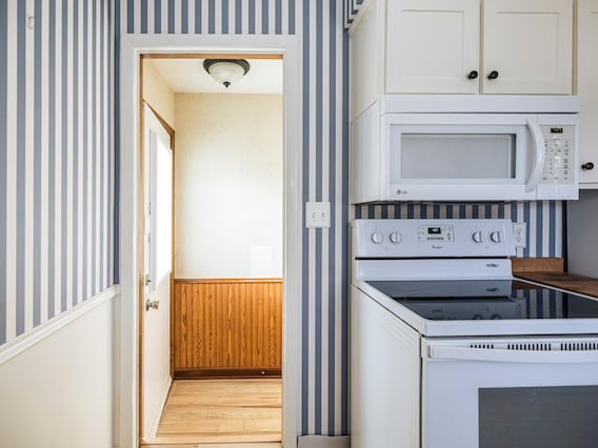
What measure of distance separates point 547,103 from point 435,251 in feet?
2.42

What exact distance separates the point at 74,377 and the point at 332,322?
3.58 ft

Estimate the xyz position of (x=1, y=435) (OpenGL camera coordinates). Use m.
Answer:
(-0.71, -0.51, -1.10)

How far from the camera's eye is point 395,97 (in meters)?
1.67

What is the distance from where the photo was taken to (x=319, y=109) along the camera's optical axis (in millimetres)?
2133

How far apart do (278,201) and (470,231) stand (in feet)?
6.59

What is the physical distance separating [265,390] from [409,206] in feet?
6.38

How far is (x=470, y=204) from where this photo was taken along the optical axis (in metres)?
2.10

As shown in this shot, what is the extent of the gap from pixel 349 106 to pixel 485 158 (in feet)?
2.32

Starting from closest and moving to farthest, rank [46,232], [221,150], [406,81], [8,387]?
[8,387] → [46,232] → [406,81] → [221,150]

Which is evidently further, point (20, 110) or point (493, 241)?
point (493, 241)

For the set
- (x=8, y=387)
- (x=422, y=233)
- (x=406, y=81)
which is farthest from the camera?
(x=422, y=233)

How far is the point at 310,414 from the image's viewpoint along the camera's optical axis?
2152 mm

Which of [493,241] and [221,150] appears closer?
[493,241]

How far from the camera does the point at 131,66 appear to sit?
2.09 meters

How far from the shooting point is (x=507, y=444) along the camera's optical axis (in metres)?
1.18

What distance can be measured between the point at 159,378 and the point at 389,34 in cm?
241

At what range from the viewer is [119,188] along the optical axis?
82.3 inches

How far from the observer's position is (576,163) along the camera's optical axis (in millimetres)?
1703

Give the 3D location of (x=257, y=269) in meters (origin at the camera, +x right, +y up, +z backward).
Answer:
(-0.34, -0.38, -3.75)

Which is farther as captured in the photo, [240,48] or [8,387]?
[240,48]

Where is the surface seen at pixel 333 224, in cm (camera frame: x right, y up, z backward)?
(16, 0, -213)

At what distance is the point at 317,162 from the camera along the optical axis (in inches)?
84.1
